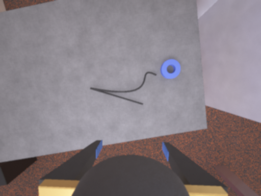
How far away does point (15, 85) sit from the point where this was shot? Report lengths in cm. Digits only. 42.6
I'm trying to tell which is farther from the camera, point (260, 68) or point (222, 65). point (222, 65)
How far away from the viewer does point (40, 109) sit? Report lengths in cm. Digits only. 43.9
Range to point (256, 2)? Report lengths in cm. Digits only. 38.0
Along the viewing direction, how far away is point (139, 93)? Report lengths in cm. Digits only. 42.6
